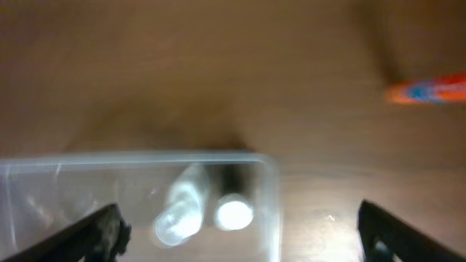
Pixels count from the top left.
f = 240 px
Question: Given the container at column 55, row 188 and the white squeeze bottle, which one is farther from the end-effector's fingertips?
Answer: the container

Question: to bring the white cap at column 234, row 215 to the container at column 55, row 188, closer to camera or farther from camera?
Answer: farther

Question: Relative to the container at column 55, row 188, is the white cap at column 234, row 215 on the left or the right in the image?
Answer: right

